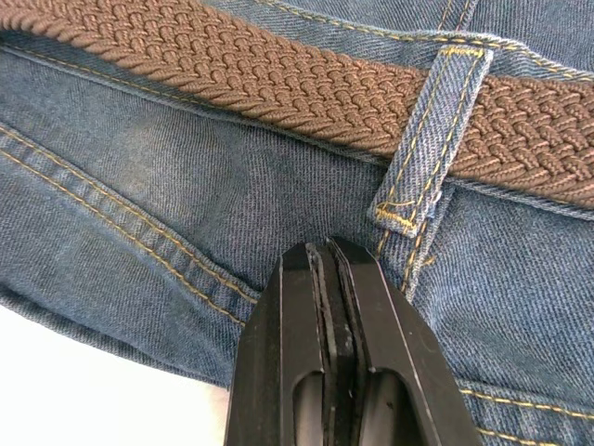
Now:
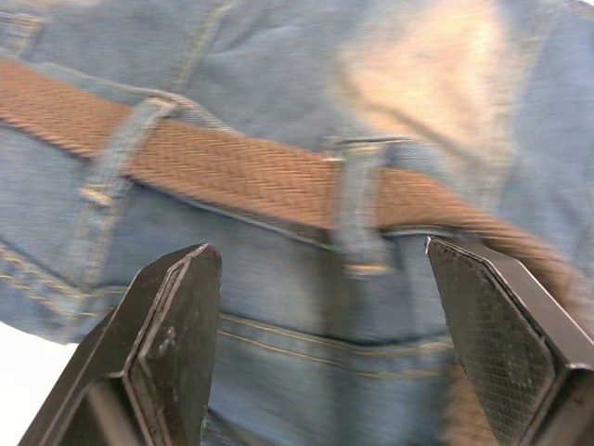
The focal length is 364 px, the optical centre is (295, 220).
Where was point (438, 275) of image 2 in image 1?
on the gripper
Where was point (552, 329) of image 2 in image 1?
on the gripper
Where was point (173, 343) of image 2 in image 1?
on the gripper
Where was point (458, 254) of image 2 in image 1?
on the gripper
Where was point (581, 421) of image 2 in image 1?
on the gripper
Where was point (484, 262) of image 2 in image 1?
on the gripper
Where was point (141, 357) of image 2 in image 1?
on the gripper
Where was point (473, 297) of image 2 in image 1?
on the gripper
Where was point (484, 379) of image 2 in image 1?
on the gripper
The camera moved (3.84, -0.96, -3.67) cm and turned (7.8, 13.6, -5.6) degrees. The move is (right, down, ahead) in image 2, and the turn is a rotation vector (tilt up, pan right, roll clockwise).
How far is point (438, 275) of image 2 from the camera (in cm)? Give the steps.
In image 1: it moves with the camera, so can't triangulate
Estimated depth ≈ 9.7 cm
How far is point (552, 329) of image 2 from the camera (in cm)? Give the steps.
In image 1: it moves with the camera, so can't triangulate
Estimated depth ≈ 5.8 cm
